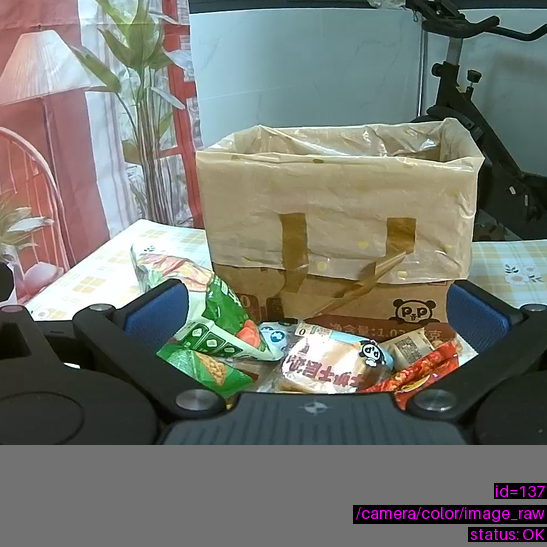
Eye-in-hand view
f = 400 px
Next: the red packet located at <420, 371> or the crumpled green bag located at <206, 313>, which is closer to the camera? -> Looking at the red packet located at <420, 371> and the crumpled green bag located at <206, 313>, the camera sits closer to the red packet.
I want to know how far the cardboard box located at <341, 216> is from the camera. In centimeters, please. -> The depth of the cardboard box located at <341, 216> is 39.2cm.
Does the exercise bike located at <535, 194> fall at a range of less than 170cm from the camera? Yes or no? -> yes
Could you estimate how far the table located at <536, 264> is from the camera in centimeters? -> As far as I can tell, the table located at <536, 264> is 52.7cm from the camera.
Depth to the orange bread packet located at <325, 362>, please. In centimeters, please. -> Along the camera's viewing axis, the orange bread packet located at <325, 362> is 36.2cm out.
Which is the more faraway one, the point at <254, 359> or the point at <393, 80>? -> Comparing how far the point at <254, 359> and the point at <393, 80> are from the camera, the farther is the point at <393, 80>.
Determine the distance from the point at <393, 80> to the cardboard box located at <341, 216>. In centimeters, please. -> The cardboard box located at <341, 216> lies at a distance from the point at <393, 80> of about 146.6cm.
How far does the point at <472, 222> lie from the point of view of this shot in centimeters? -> The image puts the point at <472, 222> at a depth of 35.2cm.
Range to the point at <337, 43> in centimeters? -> The estimated depth of the point at <337, 43> from the camera is 147.7cm.
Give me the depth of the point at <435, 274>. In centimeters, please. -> Seen from the camera, the point at <435, 274> lies at a depth of 38.2cm.
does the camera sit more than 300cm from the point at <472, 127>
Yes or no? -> no
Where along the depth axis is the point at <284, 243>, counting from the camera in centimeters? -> The distance between the lens and the point at <284, 243> is 42.6cm.
